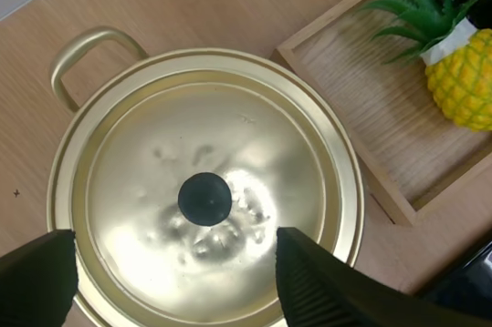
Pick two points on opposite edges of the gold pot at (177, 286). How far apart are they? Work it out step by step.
Actual size ≈ 17.2 cm
Opposite edges: (50, 194), (364, 202)
Size in the image = √((364 - 50)² + (202 - 194)²) = 314 px
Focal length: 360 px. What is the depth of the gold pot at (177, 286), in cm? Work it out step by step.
Depth = focal length · actual size / size in the image = 360 · 17.2 / 314 = 19.7 cm
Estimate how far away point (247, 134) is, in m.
0.20
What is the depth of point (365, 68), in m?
0.27
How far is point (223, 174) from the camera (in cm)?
19.5
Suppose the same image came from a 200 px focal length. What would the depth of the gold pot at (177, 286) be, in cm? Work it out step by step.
Depth = focal length · actual size / size in the image = 200 · 17.2 / 314 = 11.0 cm
